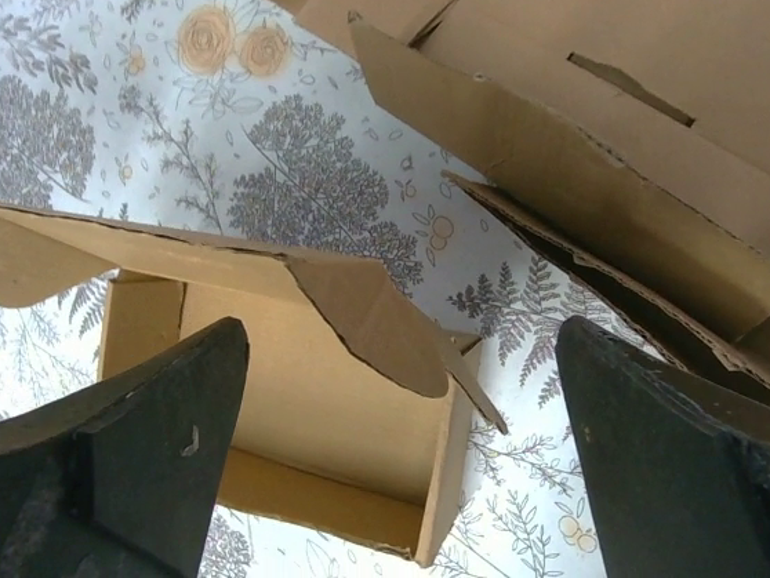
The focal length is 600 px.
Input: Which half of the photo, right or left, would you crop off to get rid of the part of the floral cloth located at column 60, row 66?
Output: left
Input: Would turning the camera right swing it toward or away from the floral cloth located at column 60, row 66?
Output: away from
